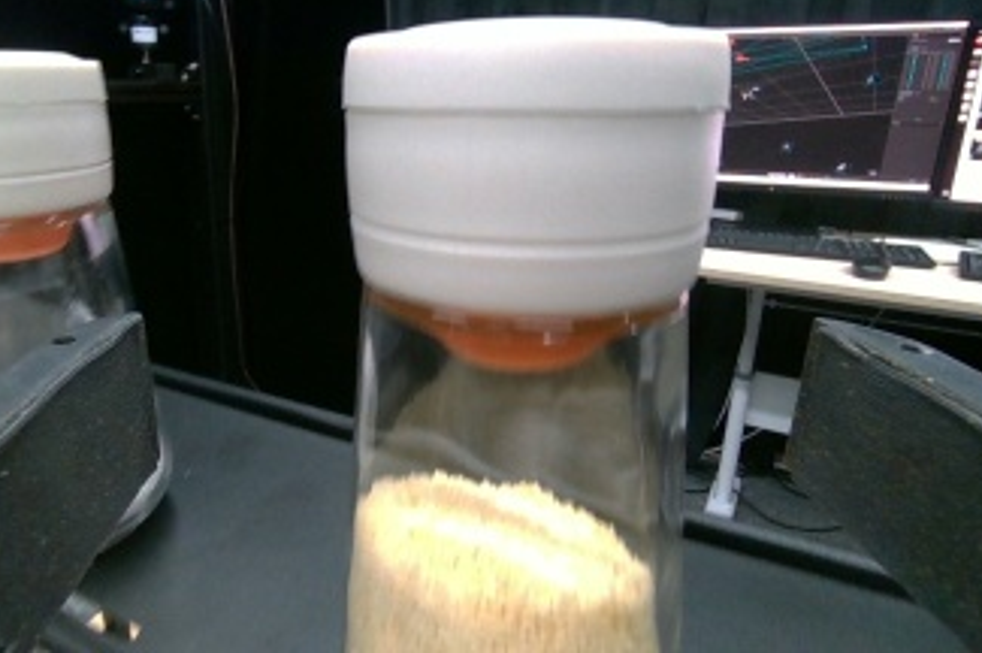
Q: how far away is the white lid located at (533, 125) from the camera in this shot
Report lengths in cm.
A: Somewhere near 7.2 cm.
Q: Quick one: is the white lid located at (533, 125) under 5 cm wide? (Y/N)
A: Y
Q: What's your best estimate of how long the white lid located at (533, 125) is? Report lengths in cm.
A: It's 4.7 cm long.
